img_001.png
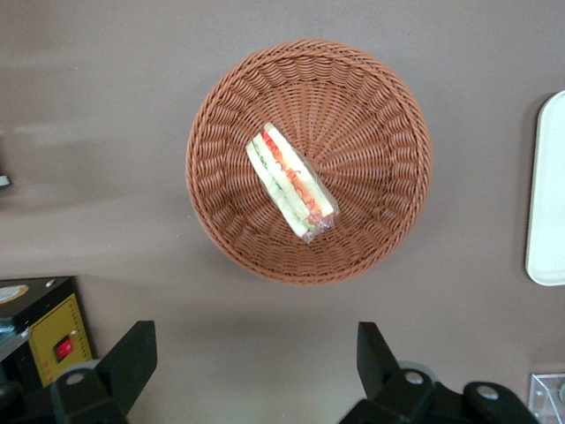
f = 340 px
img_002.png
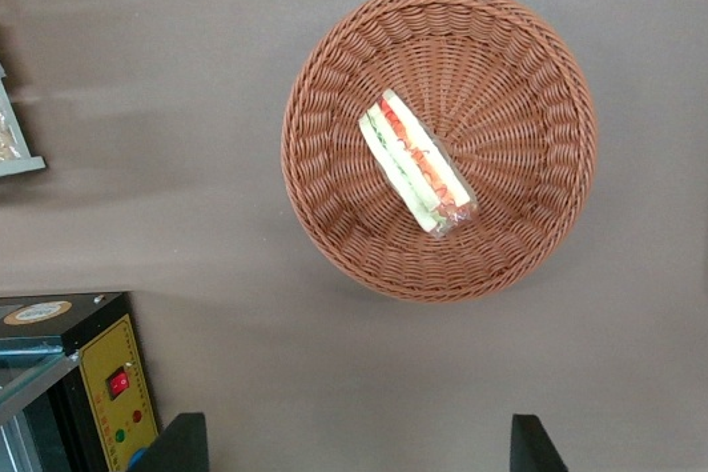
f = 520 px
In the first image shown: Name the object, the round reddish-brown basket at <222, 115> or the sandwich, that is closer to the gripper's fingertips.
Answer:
the sandwich
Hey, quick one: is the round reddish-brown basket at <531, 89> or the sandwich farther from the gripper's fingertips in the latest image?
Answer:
the round reddish-brown basket
